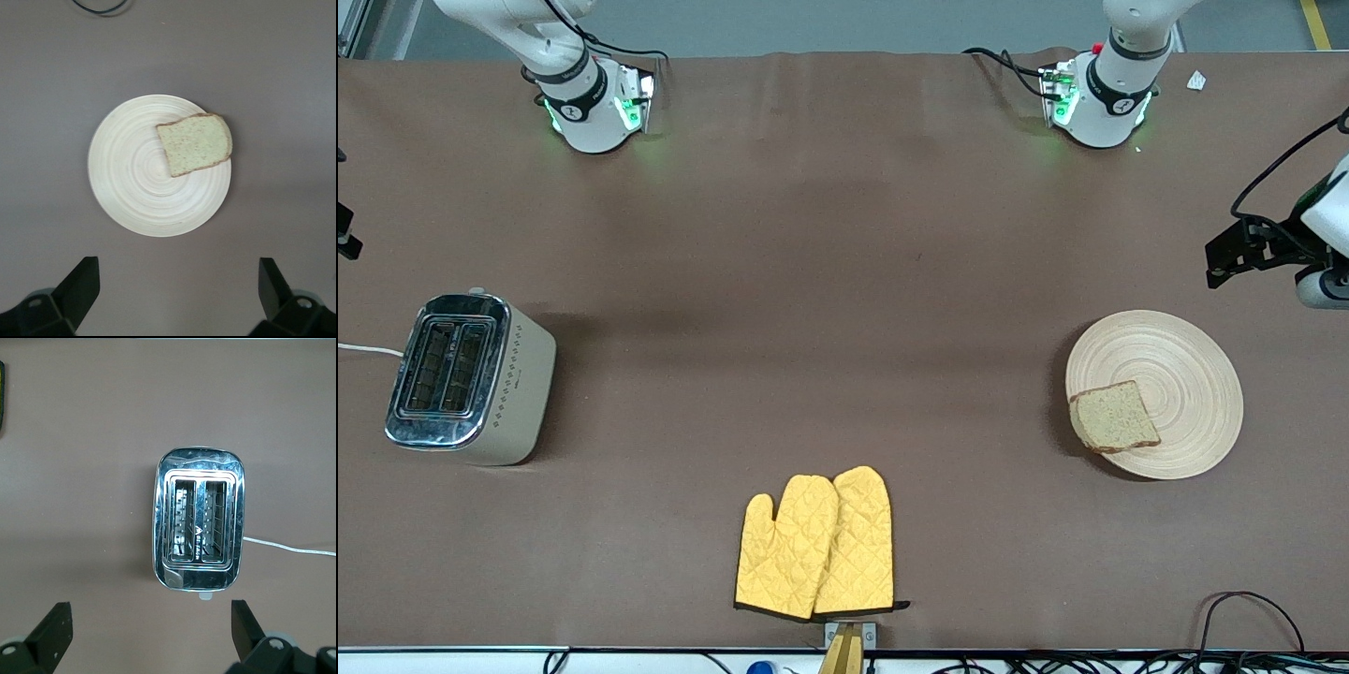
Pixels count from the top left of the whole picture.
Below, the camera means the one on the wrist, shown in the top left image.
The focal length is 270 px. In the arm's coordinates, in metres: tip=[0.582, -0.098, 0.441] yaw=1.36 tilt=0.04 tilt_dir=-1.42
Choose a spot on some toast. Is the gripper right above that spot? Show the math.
Toast: pixel (195, 145)
Going straight down, the gripper lands at: (198, 179)
Offset right in the image ~ -0.005 m
Offset up in the image ~ 0.074 m
Image right, in the arm's axes = (cos(yaw), sin(yaw)) = (cos(1.36), sin(1.36)) = (0.209, 0.978)
Image up, in the arm's axes = (-sin(yaw), cos(yaw)) = (-0.978, 0.209)
Move = offset right * image right + offset up * image up = -0.005 * (0.209, 0.978) + 0.074 * (-0.978, 0.209) = (-0.073, 0.011) m
Goal = tip + move = (0.582, -0.098) + (-0.073, 0.011) = (0.509, -0.087) m
Length of the move = sqrt((-0.073)**2 + 0.011**2) = 0.074 m
Lined up (within 0.02 m)? 0.074 >= 0.02, so no
